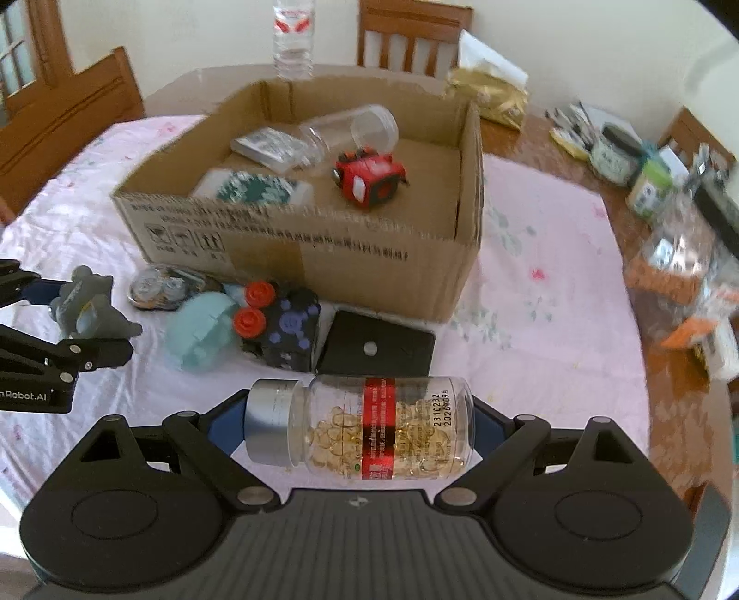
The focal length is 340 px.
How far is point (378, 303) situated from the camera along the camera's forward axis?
0.220 metres

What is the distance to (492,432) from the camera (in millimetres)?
103

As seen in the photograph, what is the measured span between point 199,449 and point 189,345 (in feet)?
0.460

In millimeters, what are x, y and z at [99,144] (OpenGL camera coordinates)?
(-416, 277, -381)

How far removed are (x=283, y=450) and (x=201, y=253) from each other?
16.8 centimetres

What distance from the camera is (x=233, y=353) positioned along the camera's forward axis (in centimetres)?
21.2

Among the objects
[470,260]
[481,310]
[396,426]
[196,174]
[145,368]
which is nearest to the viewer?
[396,426]

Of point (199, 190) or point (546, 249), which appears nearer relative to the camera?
point (199, 190)

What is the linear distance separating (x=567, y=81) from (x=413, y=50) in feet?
1.920

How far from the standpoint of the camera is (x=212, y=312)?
205 millimetres

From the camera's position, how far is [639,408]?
197 millimetres

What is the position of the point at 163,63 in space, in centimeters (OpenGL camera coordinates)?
(-90.2, 117.1, -106.3)

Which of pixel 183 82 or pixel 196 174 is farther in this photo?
pixel 183 82

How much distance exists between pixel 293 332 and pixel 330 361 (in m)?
0.029

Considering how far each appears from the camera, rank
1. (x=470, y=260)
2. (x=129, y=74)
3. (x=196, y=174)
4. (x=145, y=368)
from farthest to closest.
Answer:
(x=129, y=74) → (x=196, y=174) → (x=145, y=368) → (x=470, y=260)

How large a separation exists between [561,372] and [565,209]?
20.8cm

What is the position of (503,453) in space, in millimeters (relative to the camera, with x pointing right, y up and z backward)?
(33, -32, -70)

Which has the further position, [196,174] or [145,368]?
[196,174]

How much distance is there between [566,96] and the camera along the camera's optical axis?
92.0cm

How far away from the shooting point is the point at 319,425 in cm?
11.2

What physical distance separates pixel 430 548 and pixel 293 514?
0.023 metres

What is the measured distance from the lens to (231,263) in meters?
0.223

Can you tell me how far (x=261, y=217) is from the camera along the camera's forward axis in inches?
7.04
